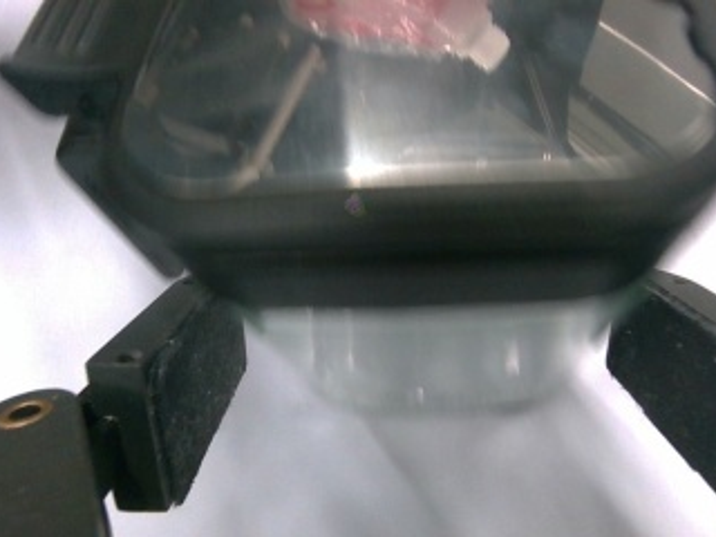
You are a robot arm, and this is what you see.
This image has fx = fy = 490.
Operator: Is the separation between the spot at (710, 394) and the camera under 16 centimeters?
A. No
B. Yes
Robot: B
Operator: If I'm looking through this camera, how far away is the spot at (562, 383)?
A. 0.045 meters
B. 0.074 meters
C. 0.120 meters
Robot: C
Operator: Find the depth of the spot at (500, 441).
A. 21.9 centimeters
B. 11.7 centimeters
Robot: B
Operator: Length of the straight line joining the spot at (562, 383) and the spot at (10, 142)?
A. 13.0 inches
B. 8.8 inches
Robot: B
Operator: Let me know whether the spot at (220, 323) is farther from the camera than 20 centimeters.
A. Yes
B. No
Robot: B
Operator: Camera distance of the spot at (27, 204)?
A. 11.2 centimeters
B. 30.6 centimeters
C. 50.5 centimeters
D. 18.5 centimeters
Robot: D
